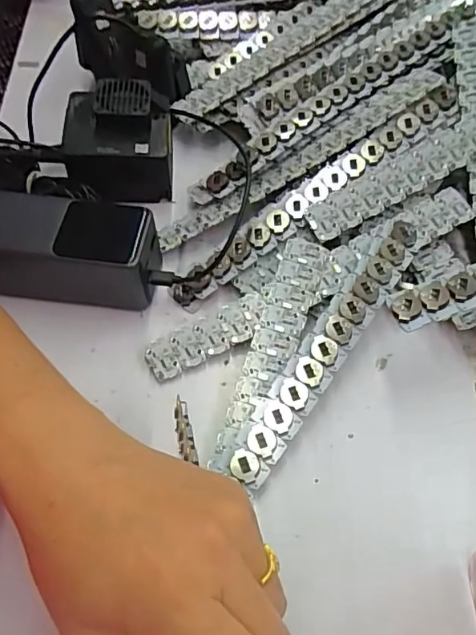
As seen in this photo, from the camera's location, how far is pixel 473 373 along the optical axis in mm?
346

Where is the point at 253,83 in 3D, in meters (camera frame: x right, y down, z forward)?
(0.015, -0.191, 0.471)

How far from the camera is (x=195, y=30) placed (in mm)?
522

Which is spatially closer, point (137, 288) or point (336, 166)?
point (137, 288)

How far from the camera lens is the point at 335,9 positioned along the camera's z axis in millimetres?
501

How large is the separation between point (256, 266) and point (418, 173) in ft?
0.442

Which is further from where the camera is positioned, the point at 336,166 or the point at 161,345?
the point at 336,166

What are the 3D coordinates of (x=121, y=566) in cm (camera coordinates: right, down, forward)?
(-3.8, 8.2, 15.8)

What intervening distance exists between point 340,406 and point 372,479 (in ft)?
0.168

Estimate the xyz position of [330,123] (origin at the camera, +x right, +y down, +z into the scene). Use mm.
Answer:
(73, -145, 426)

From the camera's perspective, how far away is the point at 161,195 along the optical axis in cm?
43.6

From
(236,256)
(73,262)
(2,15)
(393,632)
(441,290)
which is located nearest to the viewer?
(393,632)

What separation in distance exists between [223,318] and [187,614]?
0.230m

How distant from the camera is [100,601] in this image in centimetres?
15.6

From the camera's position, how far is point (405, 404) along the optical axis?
335 mm

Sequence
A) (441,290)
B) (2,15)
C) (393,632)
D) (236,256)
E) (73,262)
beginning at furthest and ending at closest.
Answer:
(2,15)
(236,256)
(73,262)
(441,290)
(393,632)

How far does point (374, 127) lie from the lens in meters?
0.415

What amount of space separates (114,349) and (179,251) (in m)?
0.096

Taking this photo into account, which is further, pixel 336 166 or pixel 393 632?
pixel 336 166

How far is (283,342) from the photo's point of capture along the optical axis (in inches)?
13.48

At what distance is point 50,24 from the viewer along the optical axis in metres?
0.659

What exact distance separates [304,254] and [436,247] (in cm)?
9.7

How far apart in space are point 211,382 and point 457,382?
0.551ft
